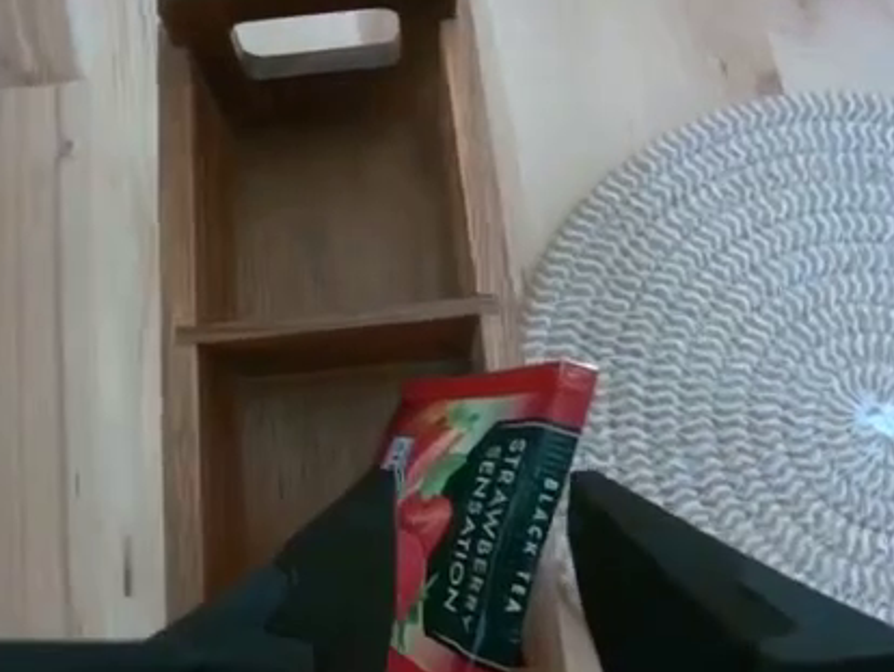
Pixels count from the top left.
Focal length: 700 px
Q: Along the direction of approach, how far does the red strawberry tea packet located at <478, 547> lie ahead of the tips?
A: 11 mm.
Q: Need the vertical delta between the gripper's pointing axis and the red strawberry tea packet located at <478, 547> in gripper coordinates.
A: 17 mm down.
